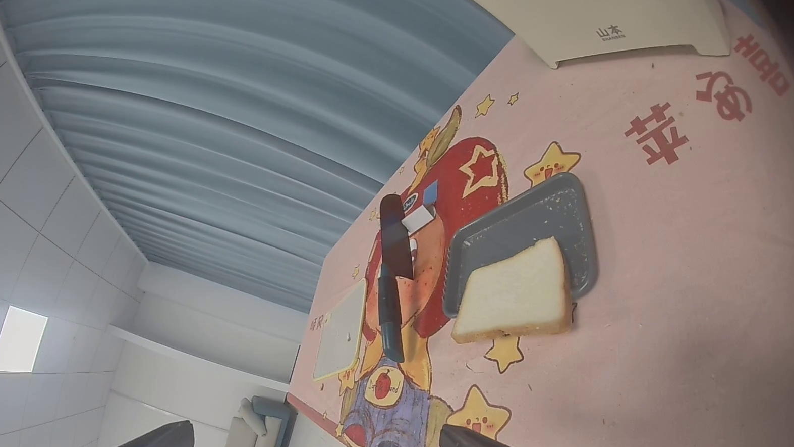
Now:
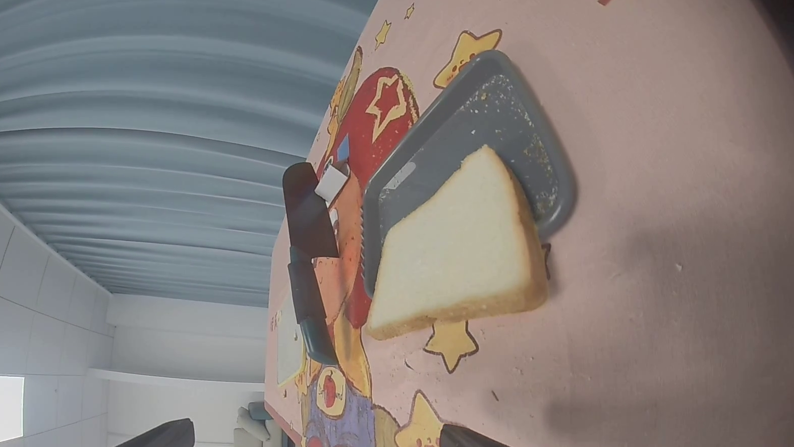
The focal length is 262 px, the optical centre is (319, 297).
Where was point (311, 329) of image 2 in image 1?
[391, 330]
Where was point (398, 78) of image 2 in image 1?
[494, 153]
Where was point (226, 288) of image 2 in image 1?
[260, 281]
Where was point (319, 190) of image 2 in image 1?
[405, 221]
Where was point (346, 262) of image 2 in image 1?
[421, 286]
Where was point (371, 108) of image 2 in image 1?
[464, 168]
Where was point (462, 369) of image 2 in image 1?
[510, 371]
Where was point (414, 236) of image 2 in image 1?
[495, 280]
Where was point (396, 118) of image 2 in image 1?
[487, 187]
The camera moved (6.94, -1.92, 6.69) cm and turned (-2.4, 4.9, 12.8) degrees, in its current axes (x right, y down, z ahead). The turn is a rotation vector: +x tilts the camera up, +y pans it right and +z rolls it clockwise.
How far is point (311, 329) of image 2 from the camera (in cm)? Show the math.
Match in image 1: (391, 330)
Lens distortion: small
Corrected for the turn = (391, 330) rotated by (2.4, -4.9, -12.8) degrees = (372, 305)
Disparity in x = 372 - 311 = 61 px
Pixels from centre = 372 - 319 = 53 px
Depth = (focal length * move right - pixels from centre * move ahead) / disparity = (262 * 6.94 - 53 * 6.69) / 61 = (1818.28 - 354.57) / 61 = 1463.71 / 61 = 24.0 cm
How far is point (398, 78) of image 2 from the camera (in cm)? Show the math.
Match in image 1: (494, 153)
Lens distortion: too large to triangulate
Estimated depth ~ 19.3 cm
